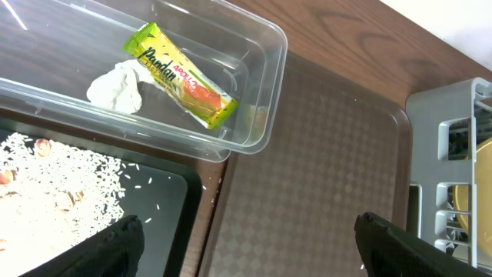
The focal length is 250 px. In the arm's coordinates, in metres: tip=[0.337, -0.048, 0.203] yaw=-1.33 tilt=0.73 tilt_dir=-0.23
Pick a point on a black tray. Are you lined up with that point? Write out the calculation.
Black tray: at (165, 208)
Where the gripper would land, going straight down: (177, 198)
Gap right in the image ≈ -0.013 m
Gap up in the image ≈ -0.010 m
Image right, in the arm's axes = (cos(yaw), sin(yaw)) = (cos(-1.33), sin(-1.33)) = (0.238, -0.971)
Image up, in the arm's axes = (-sin(yaw), cos(yaw)) = (0.971, 0.238)
Move = gap right × image right + gap up × image up = -0.013 × (0.238, -0.971) + (-0.010) × (0.971, 0.238) = (-0.013, 0.010) m
Target = tip + move = (0.337, -0.048) + (-0.013, 0.010) = (0.324, -0.038) m
Length of the move = √((-0.013)² + 0.010²) = 0.016 m
Lined up (within 0.02 m)? 0.016 < 0.02, so yes
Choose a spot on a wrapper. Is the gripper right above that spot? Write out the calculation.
Wrapper: at (181, 75)
Where the gripper would land, going straight down: (177, 198)
Gap right in the image ≈ -0.008 m
Gap up in the image ≈ 0.140 m
Image right, in the arm's axes = (cos(yaw), sin(yaw)) = (cos(-1.33), sin(-1.33)) = (0.238, -0.971)
Image up, in the arm's axes = (-sin(yaw), cos(yaw)) = (0.971, 0.238)
Move = gap right × image right + gap up × image up = -0.008 × (0.238, -0.971) + 0.140 × (0.971, 0.238) = (0.134, 0.041) m
Target = tip + move = (0.337, -0.048) + (0.134, 0.041) = (0.471, -0.007) m
Length of the move = √(0.134² + 0.041²) = 0.140 m
Lined up (within 0.02 m)? 0.140 ≥ 0.02, so no
